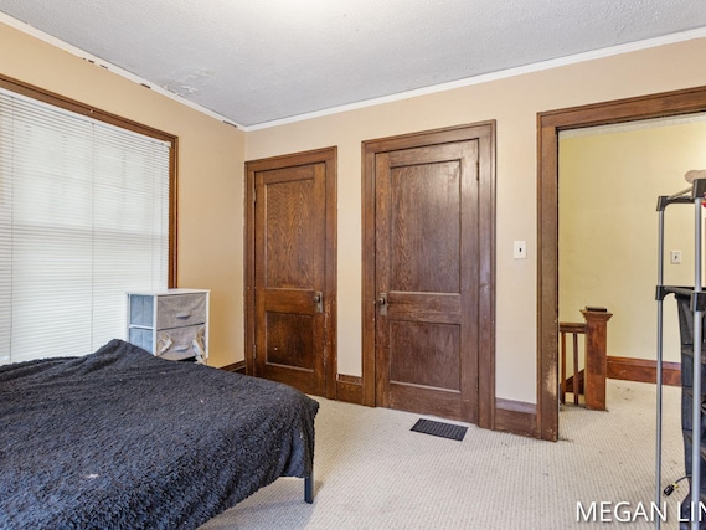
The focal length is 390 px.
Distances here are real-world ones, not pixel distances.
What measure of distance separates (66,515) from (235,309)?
2687mm

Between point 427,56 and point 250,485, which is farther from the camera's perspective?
point 427,56

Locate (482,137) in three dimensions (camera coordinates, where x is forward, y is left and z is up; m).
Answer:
(2.72, -0.89, 0.88)

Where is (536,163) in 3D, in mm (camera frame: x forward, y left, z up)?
(2567, -1189, 659)

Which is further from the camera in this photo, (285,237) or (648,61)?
(285,237)

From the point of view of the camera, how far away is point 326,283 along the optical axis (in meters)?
3.25

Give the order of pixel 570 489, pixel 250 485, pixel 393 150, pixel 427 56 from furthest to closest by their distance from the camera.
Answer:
1. pixel 393 150
2. pixel 427 56
3. pixel 570 489
4. pixel 250 485

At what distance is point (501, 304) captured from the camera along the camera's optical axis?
8.72ft

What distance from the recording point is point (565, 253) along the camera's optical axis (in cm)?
408

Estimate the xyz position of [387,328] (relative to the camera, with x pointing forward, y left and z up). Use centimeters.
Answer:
(305, -27, -49)

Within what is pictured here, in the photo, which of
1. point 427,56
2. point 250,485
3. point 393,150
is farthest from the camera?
point 393,150

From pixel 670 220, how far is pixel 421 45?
3.00 m

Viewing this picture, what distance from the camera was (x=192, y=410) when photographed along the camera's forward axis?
1.48m

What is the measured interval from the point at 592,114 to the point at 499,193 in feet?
2.25

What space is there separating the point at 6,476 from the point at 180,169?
2.43 metres

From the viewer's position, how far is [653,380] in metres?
3.70

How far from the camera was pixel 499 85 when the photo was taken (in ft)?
8.76

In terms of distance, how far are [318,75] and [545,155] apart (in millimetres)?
1592

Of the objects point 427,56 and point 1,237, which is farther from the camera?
point 427,56

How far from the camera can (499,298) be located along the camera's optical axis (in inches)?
105

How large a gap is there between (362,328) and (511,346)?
3.58 ft

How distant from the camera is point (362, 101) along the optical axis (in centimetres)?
310

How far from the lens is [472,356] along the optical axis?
9.02ft
